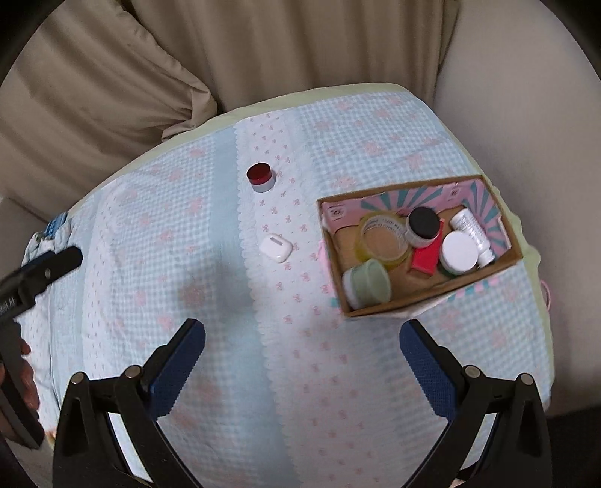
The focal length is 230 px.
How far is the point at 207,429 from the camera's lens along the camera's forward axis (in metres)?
0.306

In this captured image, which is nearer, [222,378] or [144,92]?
[222,378]

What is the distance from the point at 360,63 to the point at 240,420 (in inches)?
42.82

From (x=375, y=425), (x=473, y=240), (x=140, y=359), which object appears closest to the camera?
(x=375, y=425)

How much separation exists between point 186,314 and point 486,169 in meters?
0.972

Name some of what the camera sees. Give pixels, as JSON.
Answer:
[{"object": "box", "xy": [431, 293]}]

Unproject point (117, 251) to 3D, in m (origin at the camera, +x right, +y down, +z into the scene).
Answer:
(-0.511, -0.012, 0.486)

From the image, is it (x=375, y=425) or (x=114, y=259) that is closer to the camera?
(x=375, y=425)

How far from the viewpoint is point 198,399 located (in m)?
0.330

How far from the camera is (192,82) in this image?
0.495m

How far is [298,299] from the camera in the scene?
1.236 ft

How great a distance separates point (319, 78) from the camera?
2.151 ft

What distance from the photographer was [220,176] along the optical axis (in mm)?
510

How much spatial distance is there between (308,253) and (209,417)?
0.361 meters

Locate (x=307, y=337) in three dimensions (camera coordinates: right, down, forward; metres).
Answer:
(0.009, 0.131, 0.351)

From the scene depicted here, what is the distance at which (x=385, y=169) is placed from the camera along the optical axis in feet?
1.444

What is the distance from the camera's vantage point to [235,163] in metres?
0.518

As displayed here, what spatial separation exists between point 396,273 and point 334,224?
0.134 meters
